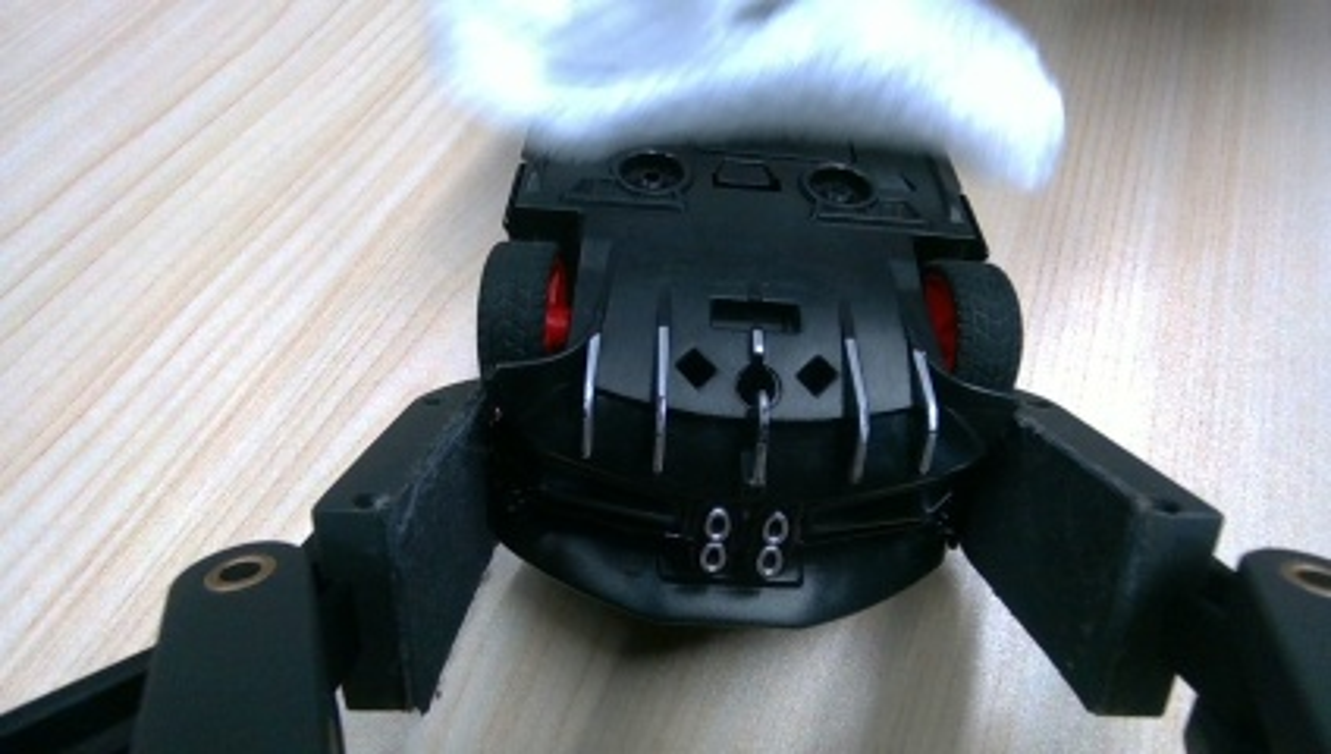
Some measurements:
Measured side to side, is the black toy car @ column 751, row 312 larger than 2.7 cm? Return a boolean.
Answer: True
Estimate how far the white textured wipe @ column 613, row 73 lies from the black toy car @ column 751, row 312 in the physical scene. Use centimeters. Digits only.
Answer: 4.5
